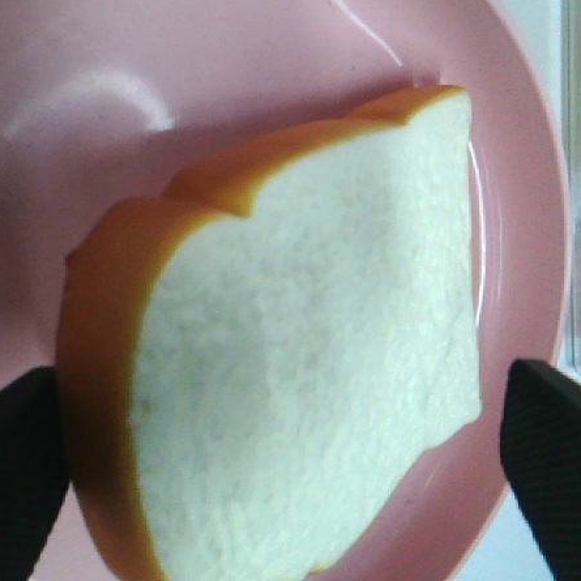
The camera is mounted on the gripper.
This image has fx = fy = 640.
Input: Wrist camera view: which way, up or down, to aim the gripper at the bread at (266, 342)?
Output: up
